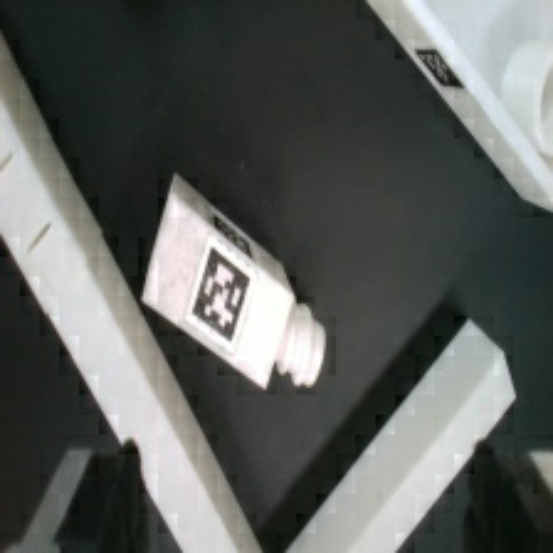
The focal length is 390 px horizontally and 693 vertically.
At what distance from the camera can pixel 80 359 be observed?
0.167 m

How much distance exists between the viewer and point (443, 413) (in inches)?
8.75

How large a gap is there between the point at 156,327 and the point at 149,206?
0.036 m

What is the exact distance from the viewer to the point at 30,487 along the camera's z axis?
0.202m

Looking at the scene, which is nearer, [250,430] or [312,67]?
[312,67]

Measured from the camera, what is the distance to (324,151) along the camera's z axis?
207 millimetres

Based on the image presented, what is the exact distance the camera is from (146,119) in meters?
0.186

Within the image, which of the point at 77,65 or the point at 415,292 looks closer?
the point at 77,65

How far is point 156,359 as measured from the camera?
194 millimetres

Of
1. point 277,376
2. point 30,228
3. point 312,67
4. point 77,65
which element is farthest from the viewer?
point 277,376

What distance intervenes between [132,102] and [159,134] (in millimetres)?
14

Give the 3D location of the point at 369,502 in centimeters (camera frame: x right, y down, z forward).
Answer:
(5.1, 7.4, 22.4)

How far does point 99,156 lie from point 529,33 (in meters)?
0.231

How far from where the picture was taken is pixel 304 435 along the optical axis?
23.2 cm

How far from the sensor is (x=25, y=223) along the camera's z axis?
15.5 centimetres

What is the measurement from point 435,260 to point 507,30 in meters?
0.080

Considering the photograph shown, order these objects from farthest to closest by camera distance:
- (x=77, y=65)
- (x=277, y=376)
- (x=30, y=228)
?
(x=277, y=376)
(x=77, y=65)
(x=30, y=228)

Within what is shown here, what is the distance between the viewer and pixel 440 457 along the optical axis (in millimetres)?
219

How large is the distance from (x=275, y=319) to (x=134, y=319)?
68mm

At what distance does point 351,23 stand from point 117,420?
0.511 ft

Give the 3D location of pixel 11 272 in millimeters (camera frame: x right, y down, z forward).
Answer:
(-127, 0, 184)

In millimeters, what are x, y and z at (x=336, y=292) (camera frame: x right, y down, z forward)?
(32, 7, 221)

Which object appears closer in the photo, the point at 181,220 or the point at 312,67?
the point at 181,220
